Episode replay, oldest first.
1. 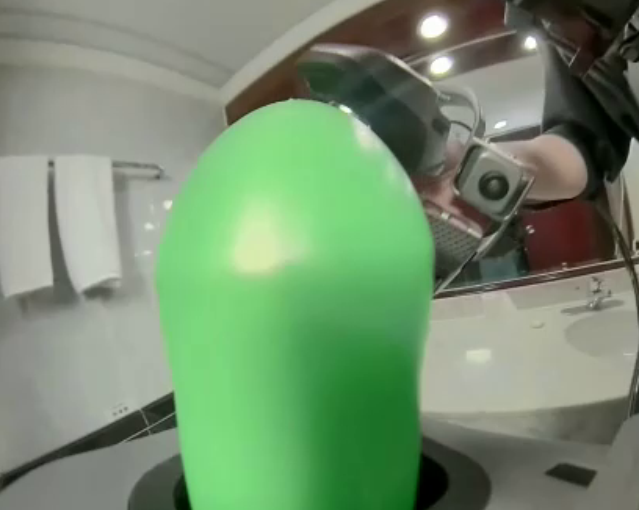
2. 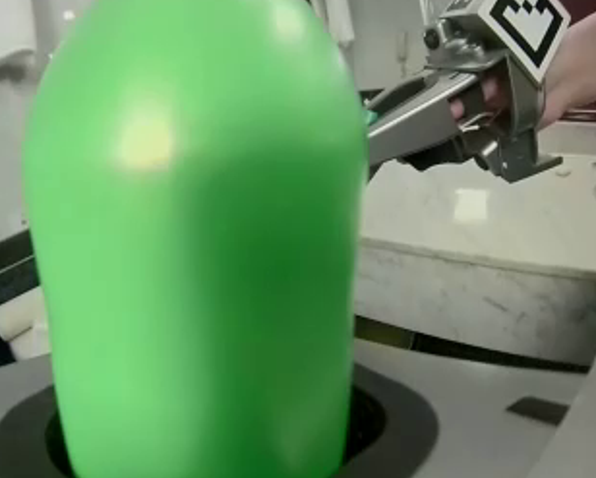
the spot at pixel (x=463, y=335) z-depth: 0.61 meters
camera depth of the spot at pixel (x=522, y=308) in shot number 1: 0.80 meters
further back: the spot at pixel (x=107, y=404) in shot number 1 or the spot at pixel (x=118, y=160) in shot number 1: the spot at pixel (x=118, y=160) in shot number 1
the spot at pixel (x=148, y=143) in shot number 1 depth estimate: 0.74 meters
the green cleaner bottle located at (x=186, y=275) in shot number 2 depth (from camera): 0.05 meters
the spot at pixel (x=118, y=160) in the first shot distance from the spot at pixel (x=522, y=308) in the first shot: 1.62 meters
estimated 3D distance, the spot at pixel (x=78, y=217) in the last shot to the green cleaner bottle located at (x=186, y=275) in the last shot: 0.02 meters
